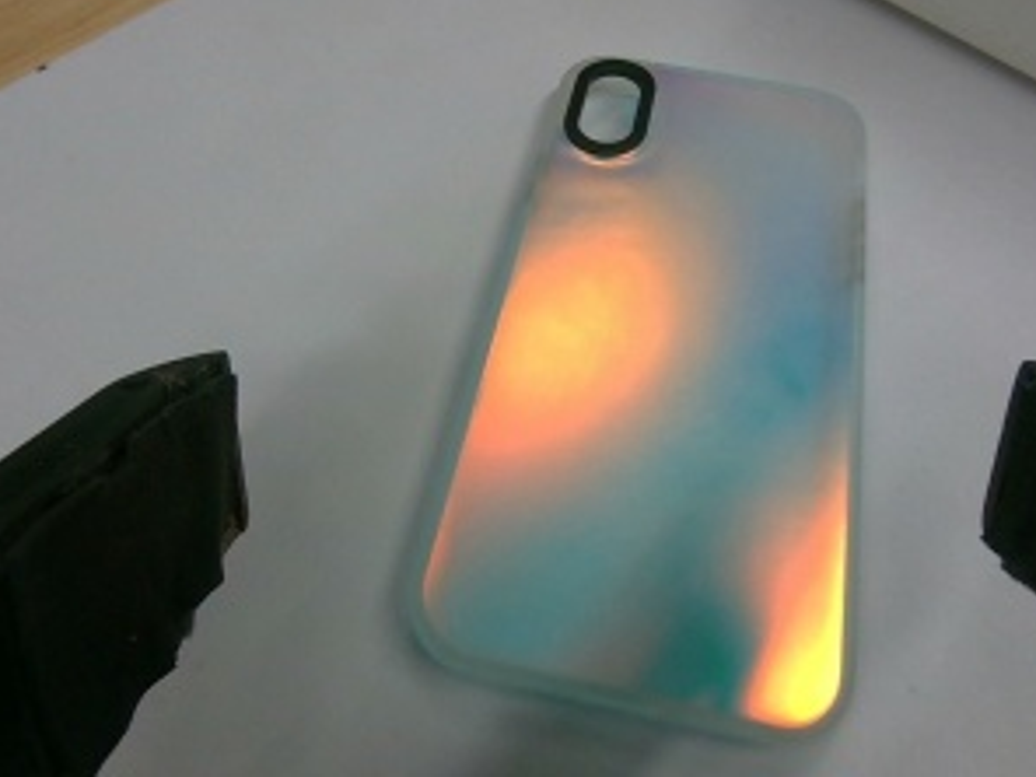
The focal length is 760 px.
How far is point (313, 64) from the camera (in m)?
0.198
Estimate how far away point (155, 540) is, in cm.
7.3
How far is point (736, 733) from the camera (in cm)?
12.5
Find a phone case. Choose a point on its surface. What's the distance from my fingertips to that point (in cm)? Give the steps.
Where the fingertips would meet: at (612, 401), depth: about 11.2 cm
Phone case: at (631, 572), depth: about 13.7 cm
Forward = object depth - fingertip depth = 13.7 - 11.2 = 2.5 cm
Right of the fingertips: about 0.6 cm
Down from the fingertips: about 3.2 cm
Straight-line distance = sqrt(forward^2 + right^2 + down^2) = sqrt(2.5^2 + 0.6^2 + 3.2^2) = 4.1 cm
